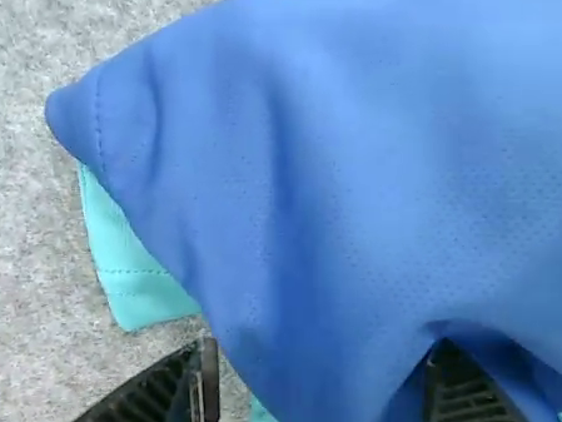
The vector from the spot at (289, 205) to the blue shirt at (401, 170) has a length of 23 mm.
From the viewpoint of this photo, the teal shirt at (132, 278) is 160 mm away.
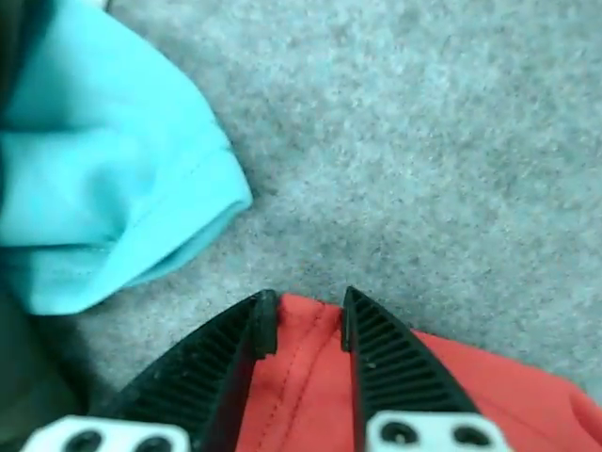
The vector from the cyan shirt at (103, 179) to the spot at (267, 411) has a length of 79 mm.
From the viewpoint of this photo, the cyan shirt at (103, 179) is 105 mm away.
